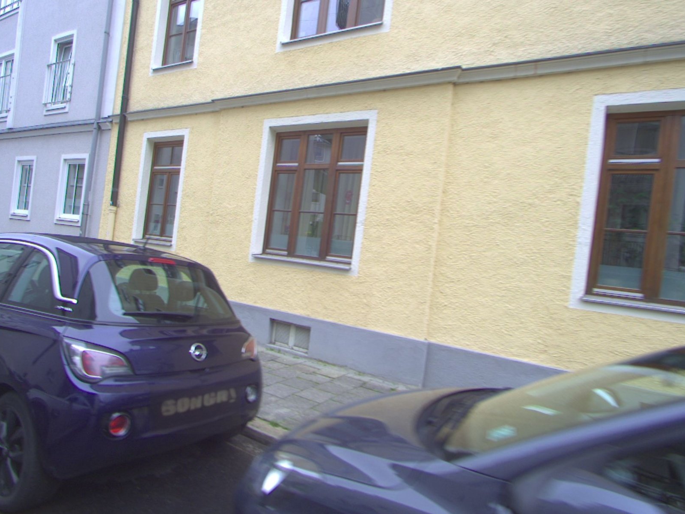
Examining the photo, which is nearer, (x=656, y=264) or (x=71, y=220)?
(x=656, y=264)

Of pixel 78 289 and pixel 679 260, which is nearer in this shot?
pixel 78 289

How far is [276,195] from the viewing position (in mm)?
6827

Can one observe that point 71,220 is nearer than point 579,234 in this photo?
No

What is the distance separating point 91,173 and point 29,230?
3.05 m

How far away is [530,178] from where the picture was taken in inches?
192

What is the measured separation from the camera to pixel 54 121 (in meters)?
10.4

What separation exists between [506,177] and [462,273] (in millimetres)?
1182

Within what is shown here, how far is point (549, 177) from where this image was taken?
4.78m

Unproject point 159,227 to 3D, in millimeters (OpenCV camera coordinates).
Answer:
(-3754, -579, 8577)

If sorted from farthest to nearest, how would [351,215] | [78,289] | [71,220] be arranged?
1. [71,220]
2. [351,215]
3. [78,289]

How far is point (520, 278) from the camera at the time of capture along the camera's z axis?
484cm

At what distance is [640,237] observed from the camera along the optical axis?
4.84 m

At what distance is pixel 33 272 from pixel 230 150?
482cm

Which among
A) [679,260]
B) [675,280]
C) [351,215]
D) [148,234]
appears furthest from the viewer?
[148,234]

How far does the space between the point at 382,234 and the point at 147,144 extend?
5.60 metres

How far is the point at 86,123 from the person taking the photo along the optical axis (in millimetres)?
9616

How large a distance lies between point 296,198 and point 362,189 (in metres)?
1.14

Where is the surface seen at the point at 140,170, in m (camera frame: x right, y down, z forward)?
(-4.07, -1.67, 8.47)

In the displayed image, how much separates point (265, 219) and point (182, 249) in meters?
1.97

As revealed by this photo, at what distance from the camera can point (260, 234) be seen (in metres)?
6.79

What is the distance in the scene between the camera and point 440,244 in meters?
5.33

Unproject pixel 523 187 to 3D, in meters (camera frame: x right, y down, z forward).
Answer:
(2.06, -0.76, 4.88)
